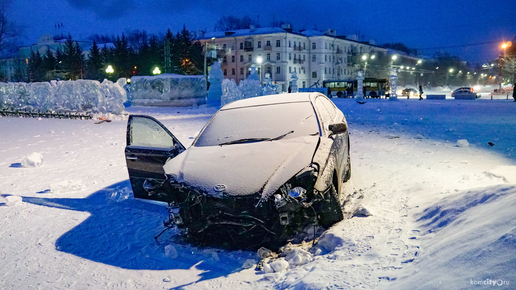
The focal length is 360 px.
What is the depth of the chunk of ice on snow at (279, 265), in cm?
334.0
